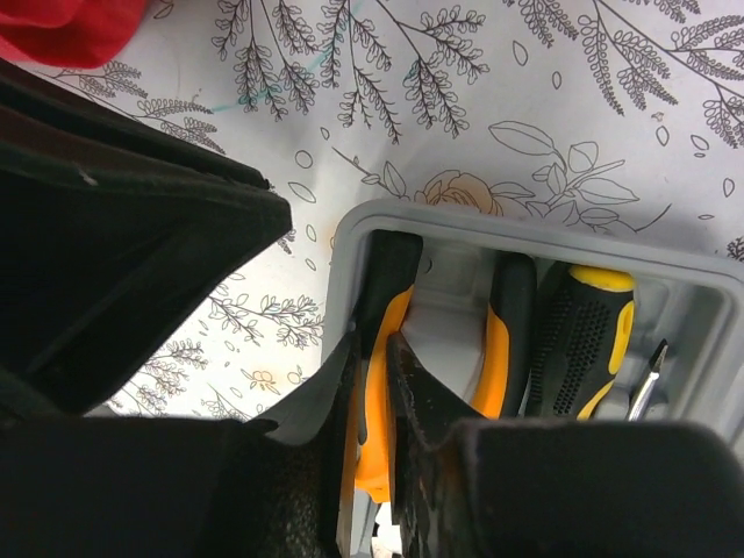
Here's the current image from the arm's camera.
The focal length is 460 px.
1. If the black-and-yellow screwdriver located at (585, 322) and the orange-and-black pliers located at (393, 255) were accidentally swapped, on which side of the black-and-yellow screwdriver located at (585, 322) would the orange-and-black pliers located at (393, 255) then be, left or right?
right
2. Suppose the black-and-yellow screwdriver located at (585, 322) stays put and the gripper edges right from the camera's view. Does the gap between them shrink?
yes
